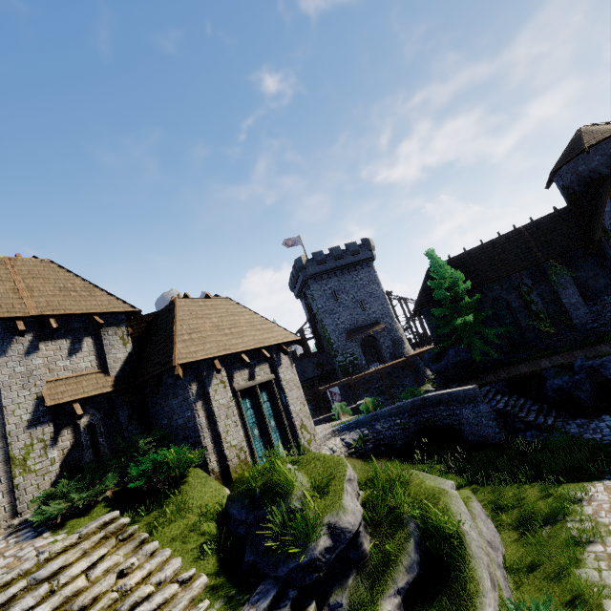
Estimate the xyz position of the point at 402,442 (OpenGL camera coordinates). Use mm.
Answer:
(5432, -7679, -17125)

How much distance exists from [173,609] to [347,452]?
12.3 metres

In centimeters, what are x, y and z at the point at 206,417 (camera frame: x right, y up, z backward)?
(-346, -393, -1070)

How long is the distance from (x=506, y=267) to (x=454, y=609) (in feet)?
74.3

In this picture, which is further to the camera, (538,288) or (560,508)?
(538,288)

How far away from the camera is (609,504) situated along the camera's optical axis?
8.52 m

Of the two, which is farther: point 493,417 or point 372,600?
point 493,417

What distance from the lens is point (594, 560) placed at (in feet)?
22.5

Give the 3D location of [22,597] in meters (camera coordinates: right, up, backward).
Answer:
(-5.16, -5.32, -5.57)

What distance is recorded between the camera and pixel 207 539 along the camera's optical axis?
753 centimetres

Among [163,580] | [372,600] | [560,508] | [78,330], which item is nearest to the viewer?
[372,600]

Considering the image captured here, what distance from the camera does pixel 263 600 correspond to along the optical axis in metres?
5.60

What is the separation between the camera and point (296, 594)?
19.1 ft

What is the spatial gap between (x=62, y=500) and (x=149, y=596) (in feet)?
12.7

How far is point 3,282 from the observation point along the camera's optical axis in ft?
35.0

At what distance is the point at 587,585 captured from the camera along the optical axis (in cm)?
629

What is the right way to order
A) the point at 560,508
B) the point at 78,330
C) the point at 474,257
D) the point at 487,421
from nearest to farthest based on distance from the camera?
the point at 560,508 < the point at 78,330 < the point at 487,421 < the point at 474,257

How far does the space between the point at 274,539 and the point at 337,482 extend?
5.95 ft

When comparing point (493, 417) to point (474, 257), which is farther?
point (474, 257)

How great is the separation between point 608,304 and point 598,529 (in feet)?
59.3

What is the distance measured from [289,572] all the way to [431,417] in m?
13.7

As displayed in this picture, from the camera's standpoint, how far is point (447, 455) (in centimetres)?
1532

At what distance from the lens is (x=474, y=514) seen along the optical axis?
7.31 meters
